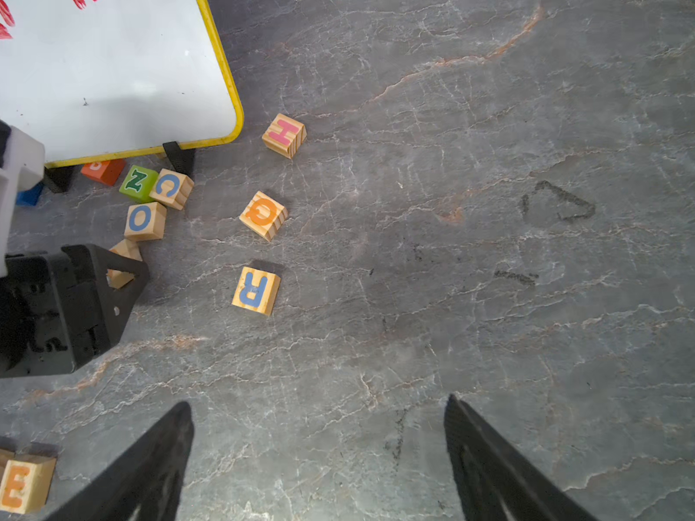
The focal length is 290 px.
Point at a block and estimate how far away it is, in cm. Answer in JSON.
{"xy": [256, 294], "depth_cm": 22.9}
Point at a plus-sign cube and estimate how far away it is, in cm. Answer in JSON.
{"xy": [285, 134], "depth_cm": 26.9}
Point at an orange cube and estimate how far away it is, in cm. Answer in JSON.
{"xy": [105, 170], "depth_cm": 29.4}
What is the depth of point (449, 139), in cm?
25.6
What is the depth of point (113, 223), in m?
0.29
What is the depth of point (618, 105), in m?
0.24
